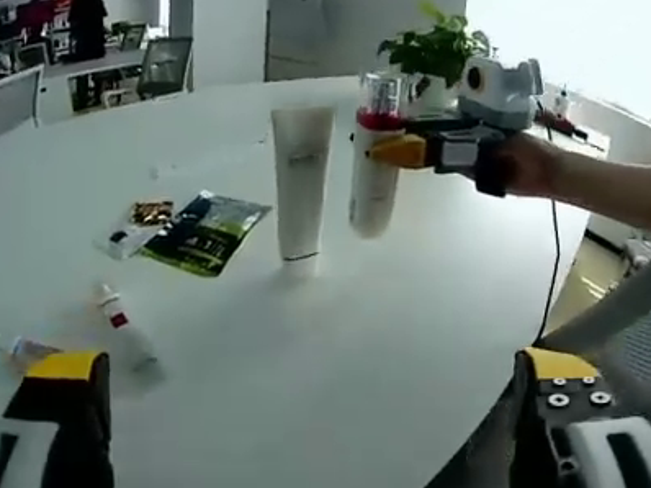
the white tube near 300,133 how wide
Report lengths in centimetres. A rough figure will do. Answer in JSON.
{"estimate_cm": 4}

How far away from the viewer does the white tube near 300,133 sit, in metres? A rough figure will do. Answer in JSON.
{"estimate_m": 0.29}

